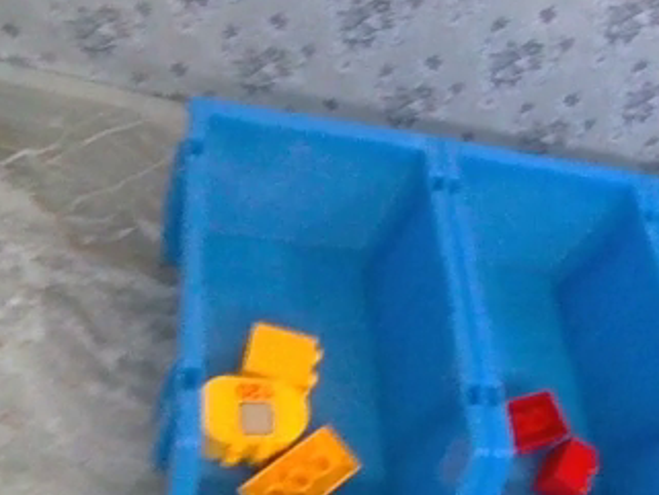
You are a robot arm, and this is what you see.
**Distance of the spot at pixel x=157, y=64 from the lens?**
About 23.5 in.

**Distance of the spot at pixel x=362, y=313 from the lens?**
About 21.3 in.

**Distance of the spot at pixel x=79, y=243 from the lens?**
About 20.2 in.

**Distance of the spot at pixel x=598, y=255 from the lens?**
About 22.0 in.

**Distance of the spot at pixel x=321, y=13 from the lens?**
About 21.9 in.

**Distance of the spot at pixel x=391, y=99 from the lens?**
About 24.4 in.

